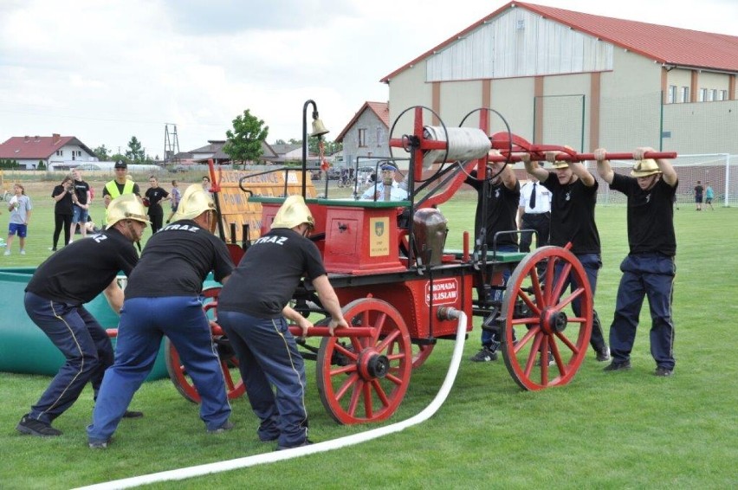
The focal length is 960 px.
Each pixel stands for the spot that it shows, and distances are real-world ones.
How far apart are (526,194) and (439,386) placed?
5.48m

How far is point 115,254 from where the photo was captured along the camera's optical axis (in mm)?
6203

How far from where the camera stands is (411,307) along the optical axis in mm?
7016

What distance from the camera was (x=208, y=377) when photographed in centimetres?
620

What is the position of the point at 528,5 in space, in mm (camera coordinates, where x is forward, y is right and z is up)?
(50906, 8449, 12662)

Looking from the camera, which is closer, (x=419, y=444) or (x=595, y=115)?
(x=419, y=444)

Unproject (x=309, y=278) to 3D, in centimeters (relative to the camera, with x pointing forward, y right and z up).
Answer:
(595, -37, -21)

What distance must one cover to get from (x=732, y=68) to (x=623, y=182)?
161 feet

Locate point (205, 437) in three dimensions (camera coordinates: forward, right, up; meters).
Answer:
(6.23, -1.06, -1.25)

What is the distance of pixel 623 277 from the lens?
8.23 m

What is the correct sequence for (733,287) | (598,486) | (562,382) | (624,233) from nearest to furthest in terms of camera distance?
(598,486) → (562,382) → (733,287) → (624,233)

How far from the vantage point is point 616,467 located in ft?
17.8

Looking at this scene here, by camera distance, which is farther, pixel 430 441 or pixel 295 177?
pixel 295 177

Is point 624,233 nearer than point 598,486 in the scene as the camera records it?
No

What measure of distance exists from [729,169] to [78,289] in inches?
1644

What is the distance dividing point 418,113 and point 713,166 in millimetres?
40264

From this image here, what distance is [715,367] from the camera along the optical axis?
8180 mm

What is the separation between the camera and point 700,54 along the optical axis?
5234cm

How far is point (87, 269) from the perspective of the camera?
246 inches

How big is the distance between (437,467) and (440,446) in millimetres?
449

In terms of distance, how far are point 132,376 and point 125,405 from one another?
0.63ft

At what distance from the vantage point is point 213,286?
780 centimetres

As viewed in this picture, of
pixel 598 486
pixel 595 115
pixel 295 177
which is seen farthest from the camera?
pixel 595 115
